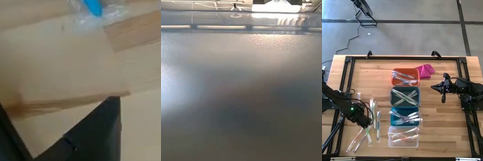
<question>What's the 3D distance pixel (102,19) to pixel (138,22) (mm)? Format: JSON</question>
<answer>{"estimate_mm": 18}</answer>
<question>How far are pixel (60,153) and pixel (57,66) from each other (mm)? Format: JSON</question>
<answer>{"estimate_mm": 121}</answer>
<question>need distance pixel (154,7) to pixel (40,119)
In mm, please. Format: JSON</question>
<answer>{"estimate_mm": 104}</answer>
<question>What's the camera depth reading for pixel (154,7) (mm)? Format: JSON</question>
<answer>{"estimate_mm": 153}</answer>
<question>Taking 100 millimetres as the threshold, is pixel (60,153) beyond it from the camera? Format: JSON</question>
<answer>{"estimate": false}</answer>
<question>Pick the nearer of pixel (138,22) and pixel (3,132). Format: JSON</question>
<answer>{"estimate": "pixel (138,22)"}</answer>
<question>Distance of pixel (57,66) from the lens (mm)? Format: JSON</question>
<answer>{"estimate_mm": 186}</answer>
